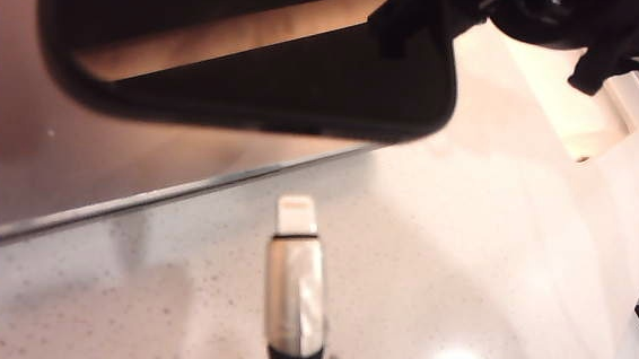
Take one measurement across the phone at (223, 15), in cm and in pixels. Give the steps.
True span ≈ 8.2 cm
Endpoints: (40, 9), (447, 23)
Apparent span = √((447 - 40)² + (23 - 9)²) = 407 px
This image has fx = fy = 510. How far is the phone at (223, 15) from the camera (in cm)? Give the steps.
Distance from the camera = focal length · true span / apparent span = 510 · 8.2 / 407 = 10.3 cm
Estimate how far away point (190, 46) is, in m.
0.087
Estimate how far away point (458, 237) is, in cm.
30.5
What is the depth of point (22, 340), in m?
0.131
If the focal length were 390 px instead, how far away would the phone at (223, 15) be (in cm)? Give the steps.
Distance from the camera = focal length · true span / apparent span = 390 · 8.2 / 407 = 7.9 cm
